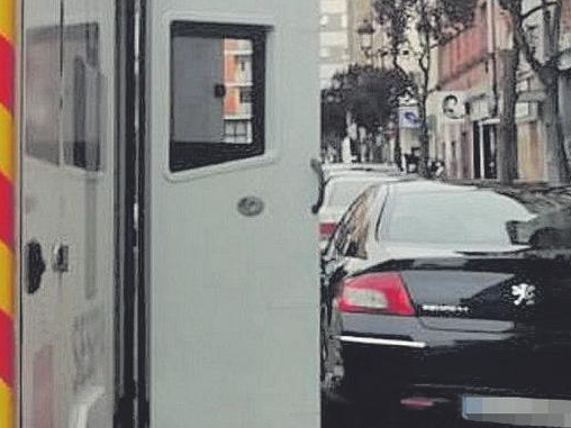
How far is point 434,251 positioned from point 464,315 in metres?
0.41

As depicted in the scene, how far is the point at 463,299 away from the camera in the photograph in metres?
7.00

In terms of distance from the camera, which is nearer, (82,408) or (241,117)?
(82,408)

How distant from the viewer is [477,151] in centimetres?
5265

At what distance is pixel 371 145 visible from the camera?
68277mm

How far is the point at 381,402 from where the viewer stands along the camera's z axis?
7200 mm

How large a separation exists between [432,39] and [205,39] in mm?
37254

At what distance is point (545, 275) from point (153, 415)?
2.28m

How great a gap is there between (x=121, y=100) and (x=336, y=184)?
14.9 metres

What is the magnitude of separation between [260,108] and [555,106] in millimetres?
19225

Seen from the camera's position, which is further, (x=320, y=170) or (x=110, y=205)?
(x=320, y=170)

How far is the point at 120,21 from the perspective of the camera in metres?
4.82

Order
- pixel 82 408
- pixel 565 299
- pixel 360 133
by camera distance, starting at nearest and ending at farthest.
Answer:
pixel 82 408 → pixel 565 299 → pixel 360 133

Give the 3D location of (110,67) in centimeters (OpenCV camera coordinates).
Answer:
(-50, -42, 425)

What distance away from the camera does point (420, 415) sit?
712cm

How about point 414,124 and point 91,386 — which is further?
point 414,124

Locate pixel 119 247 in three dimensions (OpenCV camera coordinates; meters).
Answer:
(-0.53, 0.11, 4.73)

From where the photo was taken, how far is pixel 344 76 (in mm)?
62388

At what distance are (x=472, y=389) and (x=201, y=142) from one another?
214cm

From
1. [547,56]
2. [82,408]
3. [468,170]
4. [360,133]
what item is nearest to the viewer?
[82,408]

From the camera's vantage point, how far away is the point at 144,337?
5.45 meters

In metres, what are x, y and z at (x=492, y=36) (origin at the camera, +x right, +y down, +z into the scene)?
(6.14, -5.27, 44.75)

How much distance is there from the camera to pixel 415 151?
54.9m
